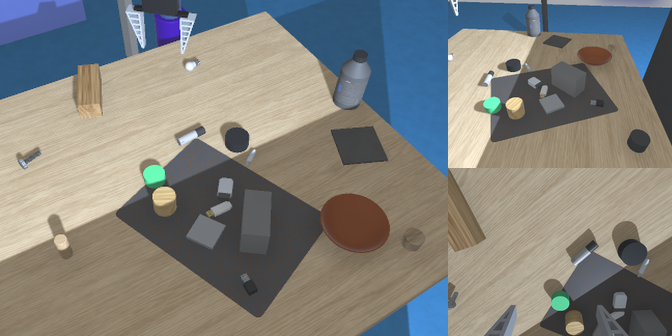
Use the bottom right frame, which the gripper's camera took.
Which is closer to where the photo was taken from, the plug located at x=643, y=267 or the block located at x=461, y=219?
the block

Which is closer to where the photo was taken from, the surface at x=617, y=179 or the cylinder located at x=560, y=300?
the surface at x=617, y=179

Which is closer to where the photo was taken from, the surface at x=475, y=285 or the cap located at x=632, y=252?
the cap located at x=632, y=252

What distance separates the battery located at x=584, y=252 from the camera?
about 33.0 cm

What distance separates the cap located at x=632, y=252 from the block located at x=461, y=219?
about 33.1 cm

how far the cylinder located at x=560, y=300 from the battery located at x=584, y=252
about 13.0 cm

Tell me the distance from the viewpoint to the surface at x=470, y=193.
about 30.3 cm

